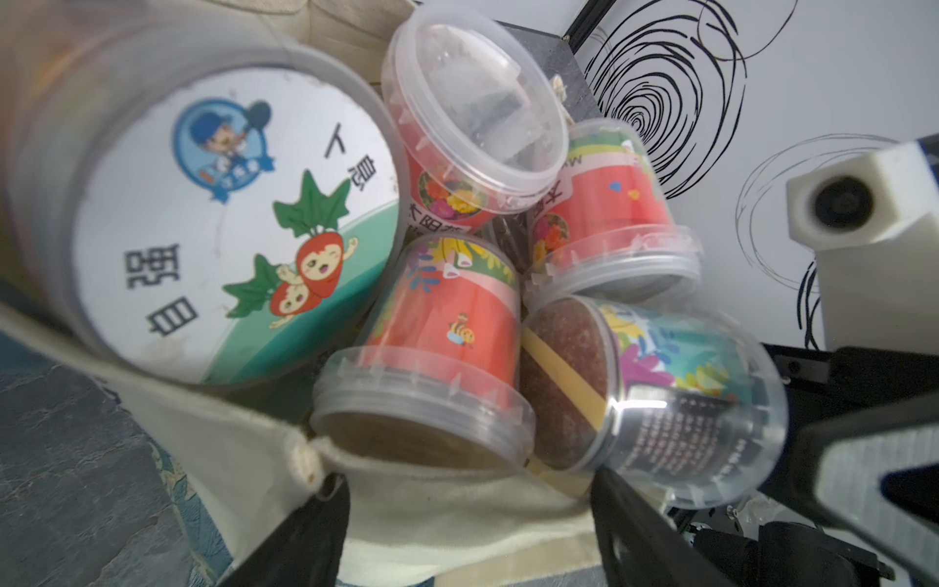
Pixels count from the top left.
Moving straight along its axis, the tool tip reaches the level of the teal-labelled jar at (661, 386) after 1.0 centimeters.
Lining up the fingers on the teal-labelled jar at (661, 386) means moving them 5.5 centimeters right and 2.5 centimeters up.
